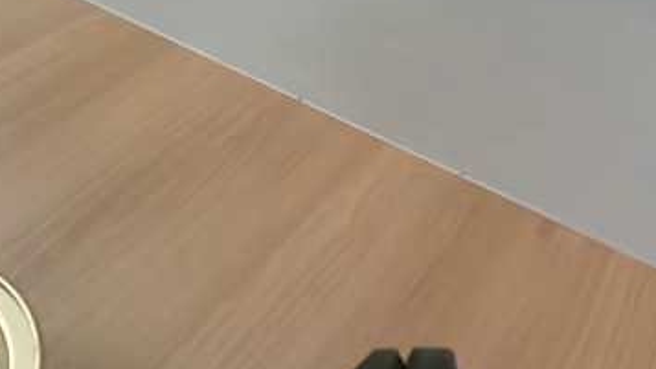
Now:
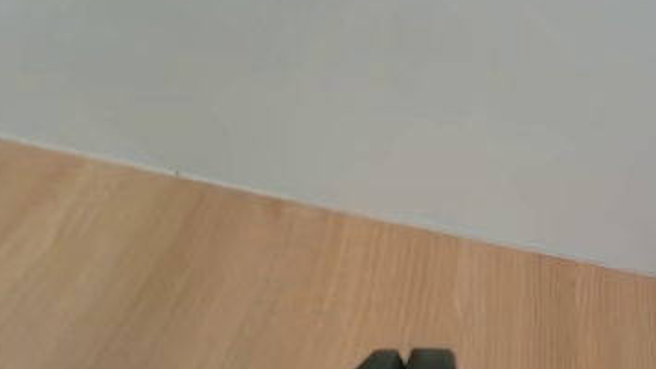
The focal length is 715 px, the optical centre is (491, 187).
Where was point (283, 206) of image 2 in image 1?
[554, 228]
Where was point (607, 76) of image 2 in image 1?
out of view
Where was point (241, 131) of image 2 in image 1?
[531, 150]
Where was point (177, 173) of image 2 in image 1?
[461, 173]
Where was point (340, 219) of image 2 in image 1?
[607, 254]
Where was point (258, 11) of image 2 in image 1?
[578, 44]
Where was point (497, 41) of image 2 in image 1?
out of view
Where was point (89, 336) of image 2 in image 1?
[366, 323]
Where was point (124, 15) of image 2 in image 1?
[451, 25]
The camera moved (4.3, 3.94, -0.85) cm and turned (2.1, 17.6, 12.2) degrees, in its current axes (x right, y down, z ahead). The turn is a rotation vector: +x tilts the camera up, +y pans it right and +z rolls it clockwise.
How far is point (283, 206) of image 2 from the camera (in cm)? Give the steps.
In image 1: (554, 228)
Lens distortion: small
Corrected for the turn = (554, 228) rotated by (-2.1, -17.6, -12.2) degrees = (344, 265)
Disparity in x = 344 - 283 = 61 px
Pixels from centre = 344 - 491 = -147 px
Depth = (focal length * move right - pixels from centre * move ahead) / disparity = (715 * 4.3 - (-147) * (-0.85)) / 61 = (3074.5 - 124.95) / 61 = 2949.55 / 61 = 48.4 cm
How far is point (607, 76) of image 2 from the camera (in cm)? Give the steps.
In image 1: out of view, so can't triangulate
Depth by eye: about 41.6 cm
